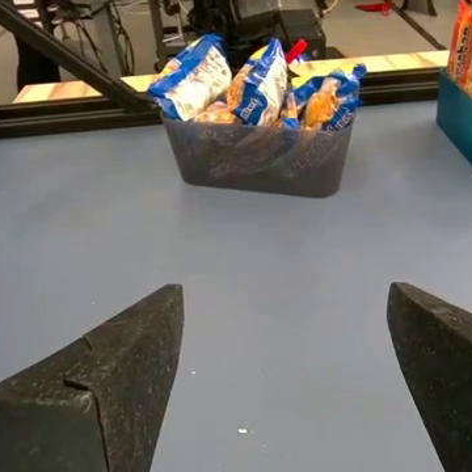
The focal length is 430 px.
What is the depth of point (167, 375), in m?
0.089
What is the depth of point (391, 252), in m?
0.383
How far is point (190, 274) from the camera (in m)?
0.372
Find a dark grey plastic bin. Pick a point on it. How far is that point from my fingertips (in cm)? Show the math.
Where the fingertips would meet: at (295, 307), depth ≈ 10.9 cm
Dark grey plastic bin: at (234, 156), depth ≈ 43.5 cm
Forward = object depth - fingertip depth = 43.5 - 10.9 = 32.6 cm
Right of the fingertips ≈ -3.1 cm
Down from the fingertips ≈ -9.8 cm
Distance = √(forward² + right² + down²) = √(32.6² + (-3.1)² + (-9.8)²) = 34.2 cm
